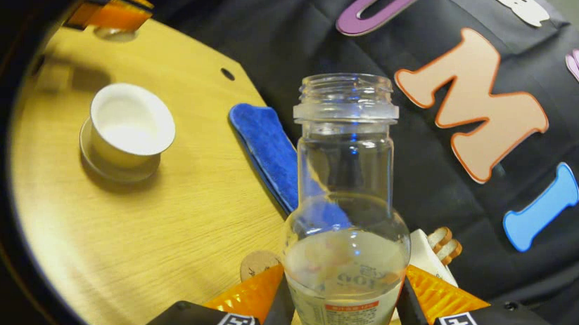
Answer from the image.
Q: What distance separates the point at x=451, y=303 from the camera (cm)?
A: The point at x=451, y=303 sits about 6.5 cm away.
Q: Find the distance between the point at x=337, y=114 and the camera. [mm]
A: Somewhere near 80 mm.
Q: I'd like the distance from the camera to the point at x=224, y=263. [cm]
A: Approximately 21.9 cm.
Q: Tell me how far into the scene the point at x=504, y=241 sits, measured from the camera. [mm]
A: Close to 333 mm.
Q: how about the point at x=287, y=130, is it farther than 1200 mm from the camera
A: no
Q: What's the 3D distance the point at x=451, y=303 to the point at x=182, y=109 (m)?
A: Close to 0.444 m.
